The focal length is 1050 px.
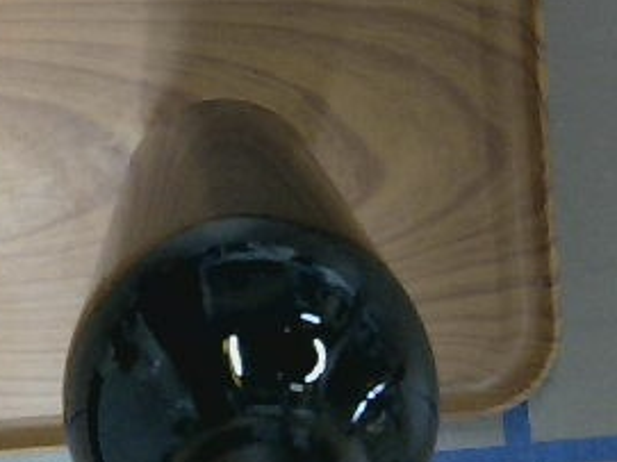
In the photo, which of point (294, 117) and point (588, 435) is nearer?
point (294, 117)

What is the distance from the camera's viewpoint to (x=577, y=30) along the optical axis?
0.386 metres

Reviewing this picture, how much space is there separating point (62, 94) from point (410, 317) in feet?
0.718

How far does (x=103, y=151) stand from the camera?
381 mm

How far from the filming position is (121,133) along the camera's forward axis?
0.379m

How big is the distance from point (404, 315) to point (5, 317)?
0.238 meters

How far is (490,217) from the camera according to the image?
395 mm

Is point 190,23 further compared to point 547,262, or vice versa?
point 547,262

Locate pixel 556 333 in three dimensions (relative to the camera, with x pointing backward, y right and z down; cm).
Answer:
(-40.2, 9.0, 3.7)

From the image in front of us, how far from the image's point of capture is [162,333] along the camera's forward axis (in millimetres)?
182

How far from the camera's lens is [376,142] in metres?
0.386

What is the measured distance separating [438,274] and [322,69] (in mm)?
87

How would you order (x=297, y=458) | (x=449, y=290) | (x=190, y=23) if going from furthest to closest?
(x=449, y=290) > (x=190, y=23) > (x=297, y=458)

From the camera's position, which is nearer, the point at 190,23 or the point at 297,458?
the point at 297,458

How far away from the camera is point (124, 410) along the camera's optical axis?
184 millimetres

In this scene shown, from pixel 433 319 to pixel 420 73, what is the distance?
9.1 cm

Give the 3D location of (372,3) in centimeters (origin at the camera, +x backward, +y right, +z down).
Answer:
(-37.5, 2.3, -8.1)

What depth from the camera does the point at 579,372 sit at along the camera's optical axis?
0.414 meters

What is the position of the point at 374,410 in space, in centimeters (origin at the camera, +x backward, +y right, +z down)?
(-18.5, 1.1, 3.0)

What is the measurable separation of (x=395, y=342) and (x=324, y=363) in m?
0.017

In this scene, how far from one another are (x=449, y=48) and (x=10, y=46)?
0.520ft

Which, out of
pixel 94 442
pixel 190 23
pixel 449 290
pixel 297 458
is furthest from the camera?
pixel 449 290

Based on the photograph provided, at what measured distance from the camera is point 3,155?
0.379 m
